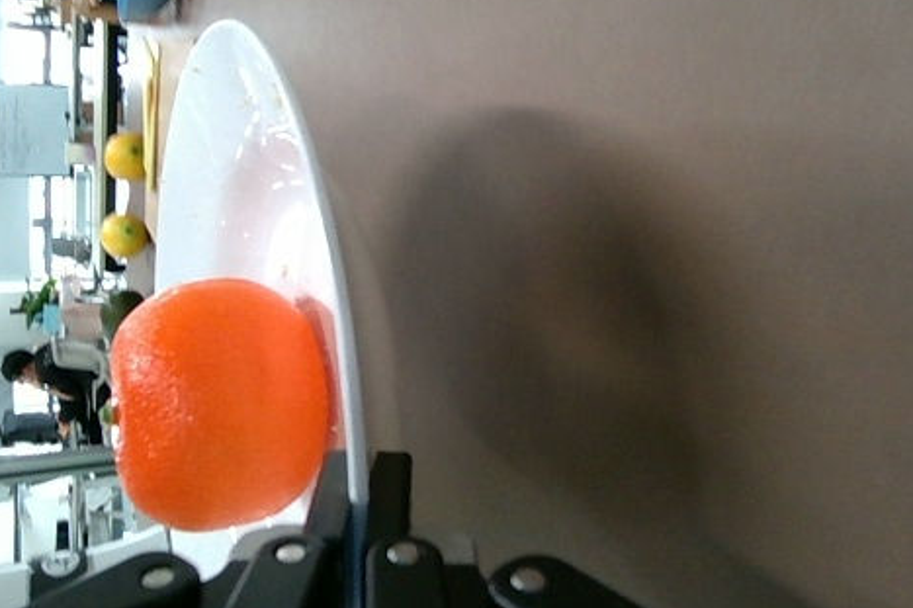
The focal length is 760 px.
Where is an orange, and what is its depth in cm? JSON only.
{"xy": [217, 366], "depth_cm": 19.3}
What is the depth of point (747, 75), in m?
0.159
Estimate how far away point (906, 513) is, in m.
0.129
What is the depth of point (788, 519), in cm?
15.0
